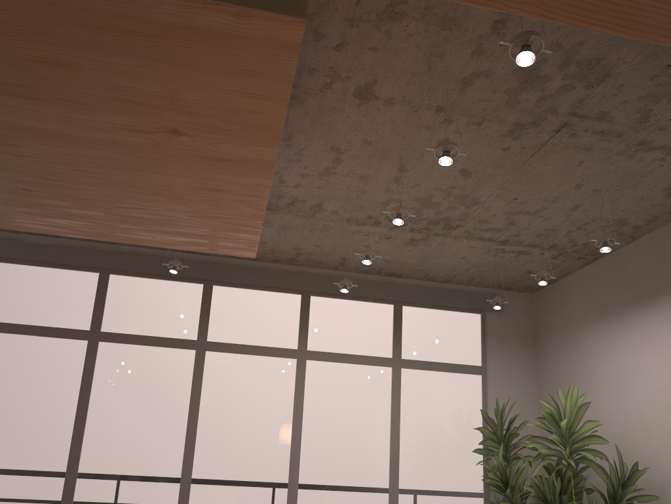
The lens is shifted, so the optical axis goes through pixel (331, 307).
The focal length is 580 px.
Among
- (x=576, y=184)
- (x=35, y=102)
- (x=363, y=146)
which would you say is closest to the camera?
(x=35, y=102)

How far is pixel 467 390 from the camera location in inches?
245

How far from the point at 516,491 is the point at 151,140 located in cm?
441

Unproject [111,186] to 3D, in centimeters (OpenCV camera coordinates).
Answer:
(-108, -60, 286)

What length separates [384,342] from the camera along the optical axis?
20.3 ft

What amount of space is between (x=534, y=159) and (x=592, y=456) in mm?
2287

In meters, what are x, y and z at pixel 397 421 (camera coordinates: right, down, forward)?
(0.68, 1.17, 5.99)

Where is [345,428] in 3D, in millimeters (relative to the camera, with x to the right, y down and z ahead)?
(145, 1215, 5870)

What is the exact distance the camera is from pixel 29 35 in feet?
6.07

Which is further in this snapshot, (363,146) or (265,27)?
(363,146)

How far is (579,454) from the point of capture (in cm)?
457

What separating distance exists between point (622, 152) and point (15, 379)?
536 cm

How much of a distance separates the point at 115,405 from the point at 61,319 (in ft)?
3.25

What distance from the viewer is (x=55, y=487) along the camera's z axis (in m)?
5.22

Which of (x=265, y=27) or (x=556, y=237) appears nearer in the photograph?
(x=265, y=27)

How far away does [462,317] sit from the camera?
643 centimetres

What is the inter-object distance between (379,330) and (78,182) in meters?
3.89

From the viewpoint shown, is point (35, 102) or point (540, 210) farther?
point (540, 210)

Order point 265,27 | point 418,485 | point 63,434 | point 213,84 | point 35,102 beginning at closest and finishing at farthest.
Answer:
1. point 265,27
2. point 213,84
3. point 35,102
4. point 63,434
5. point 418,485

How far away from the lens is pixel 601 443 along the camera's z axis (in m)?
4.41

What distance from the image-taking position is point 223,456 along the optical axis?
18.3 feet

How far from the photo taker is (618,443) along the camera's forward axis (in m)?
5.03

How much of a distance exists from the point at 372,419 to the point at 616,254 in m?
2.81
